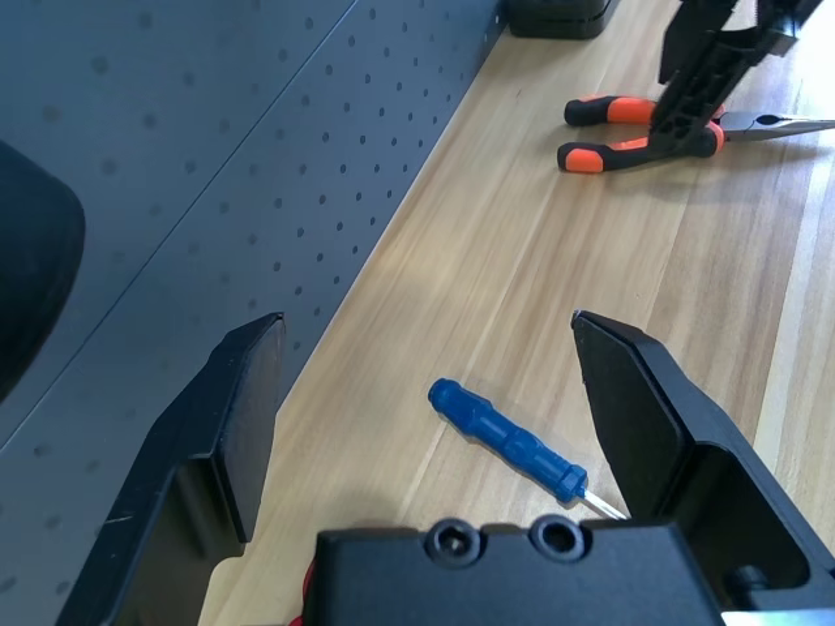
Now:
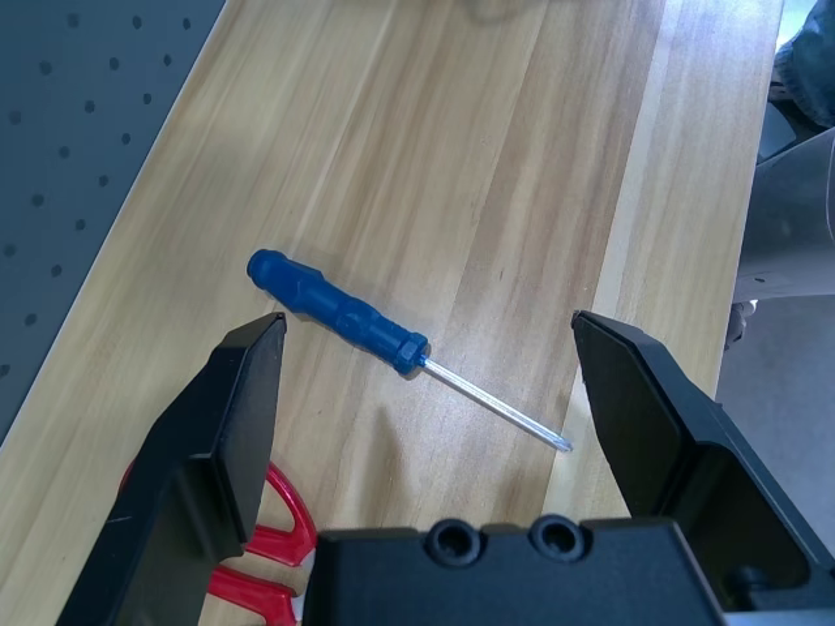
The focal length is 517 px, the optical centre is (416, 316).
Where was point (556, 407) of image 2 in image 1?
hidden
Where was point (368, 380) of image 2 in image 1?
[528, 504]
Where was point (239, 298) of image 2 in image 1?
[414, 416]
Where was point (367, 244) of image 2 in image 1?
[530, 379]
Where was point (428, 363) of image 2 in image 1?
[588, 495]
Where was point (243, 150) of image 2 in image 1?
[425, 292]
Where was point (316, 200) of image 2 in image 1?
[485, 337]
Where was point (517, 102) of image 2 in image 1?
[668, 263]
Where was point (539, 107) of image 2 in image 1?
[690, 268]
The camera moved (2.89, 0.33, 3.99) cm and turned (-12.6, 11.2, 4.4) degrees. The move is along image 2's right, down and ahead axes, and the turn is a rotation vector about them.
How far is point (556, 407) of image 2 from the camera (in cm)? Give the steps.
In image 1: hidden, so can't triangulate
Estimated depth ≈ 21.4 cm
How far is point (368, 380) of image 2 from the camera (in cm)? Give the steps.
In image 1: (528, 504)
Lens distortion: small
Corrected for the turn = (528, 504) rotated by (12.6, -11.2, -4.4) degrees = (431, 375)
Shift in x = 431 − 368 = 63 px
Pixels from centre = 431 − 416 = 15 px
Depth = (focal length × move right − pixels from centre × move ahead) ÷ shift = (517 × 2.89 − 15 × 3.99) ÷ 63 = (1494.13 − 59.85) ÷ 63 = 1434.28 ÷ 63 = 22.8 cm
